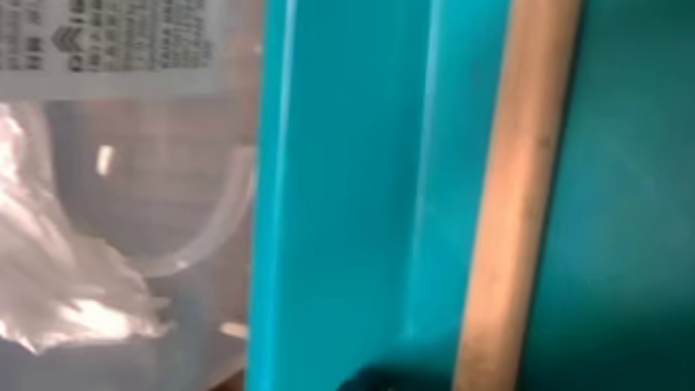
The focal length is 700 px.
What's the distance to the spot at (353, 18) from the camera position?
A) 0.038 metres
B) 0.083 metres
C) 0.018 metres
B

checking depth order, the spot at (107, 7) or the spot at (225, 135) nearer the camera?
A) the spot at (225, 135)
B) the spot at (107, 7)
B

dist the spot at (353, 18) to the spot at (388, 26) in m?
0.005 metres.

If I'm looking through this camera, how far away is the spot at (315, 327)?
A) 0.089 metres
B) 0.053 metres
A

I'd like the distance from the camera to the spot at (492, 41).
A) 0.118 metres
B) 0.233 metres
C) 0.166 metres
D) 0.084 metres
D

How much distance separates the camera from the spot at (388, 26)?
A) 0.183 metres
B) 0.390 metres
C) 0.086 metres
C

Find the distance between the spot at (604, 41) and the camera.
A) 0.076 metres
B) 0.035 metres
A

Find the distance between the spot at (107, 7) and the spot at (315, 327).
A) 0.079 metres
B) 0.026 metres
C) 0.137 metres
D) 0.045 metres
D

